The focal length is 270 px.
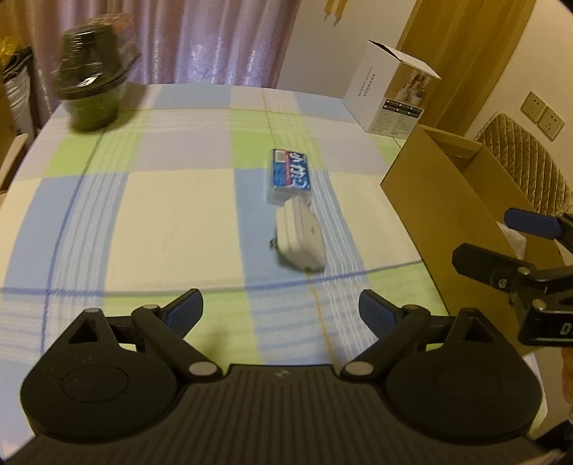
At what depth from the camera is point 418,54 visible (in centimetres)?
52.4

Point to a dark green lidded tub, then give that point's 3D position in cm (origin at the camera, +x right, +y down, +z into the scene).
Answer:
(91,84), at (-26.7, -20.2, 26.2)

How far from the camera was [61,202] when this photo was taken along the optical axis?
25.2 centimetres

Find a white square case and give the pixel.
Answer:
(301, 238)

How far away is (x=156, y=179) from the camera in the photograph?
0.313 meters

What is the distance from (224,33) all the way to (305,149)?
3.523ft

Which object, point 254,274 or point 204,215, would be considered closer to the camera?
point 254,274

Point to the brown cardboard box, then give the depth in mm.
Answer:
(462, 186), 264 mm

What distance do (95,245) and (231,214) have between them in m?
0.164

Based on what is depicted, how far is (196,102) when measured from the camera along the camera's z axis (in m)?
0.444

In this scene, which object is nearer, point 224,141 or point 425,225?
point 425,225

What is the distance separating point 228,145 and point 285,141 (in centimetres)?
9.8

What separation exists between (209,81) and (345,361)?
4.710ft

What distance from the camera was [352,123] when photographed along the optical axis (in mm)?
535

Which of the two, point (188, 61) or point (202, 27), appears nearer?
point (202, 27)

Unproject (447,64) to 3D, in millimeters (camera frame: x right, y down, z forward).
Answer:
(478, -472, 554)

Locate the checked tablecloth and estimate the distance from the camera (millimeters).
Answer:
[161,200], 296 millimeters

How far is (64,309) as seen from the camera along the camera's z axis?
0.615ft

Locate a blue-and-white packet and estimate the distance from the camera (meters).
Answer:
[289, 175], 0.330 meters

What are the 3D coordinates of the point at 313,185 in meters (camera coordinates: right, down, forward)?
(0.045, -0.060, 0.376)

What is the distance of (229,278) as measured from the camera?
262 mm

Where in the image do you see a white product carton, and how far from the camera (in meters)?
(390, 96), 0.455 meters

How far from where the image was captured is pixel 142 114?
388mm
